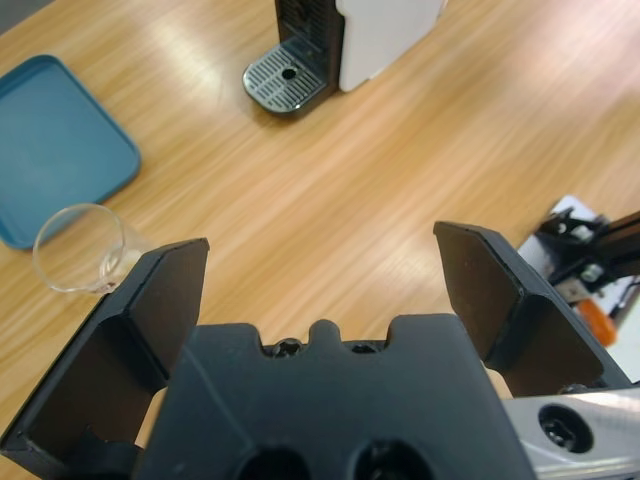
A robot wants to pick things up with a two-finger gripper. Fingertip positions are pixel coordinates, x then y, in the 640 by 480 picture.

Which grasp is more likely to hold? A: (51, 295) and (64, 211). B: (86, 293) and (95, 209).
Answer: A

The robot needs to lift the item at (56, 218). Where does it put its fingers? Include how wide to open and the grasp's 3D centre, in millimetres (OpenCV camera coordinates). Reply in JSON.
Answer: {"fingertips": [[27, 255], [56, 252]], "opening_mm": 31, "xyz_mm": [-294, -5, 301]}

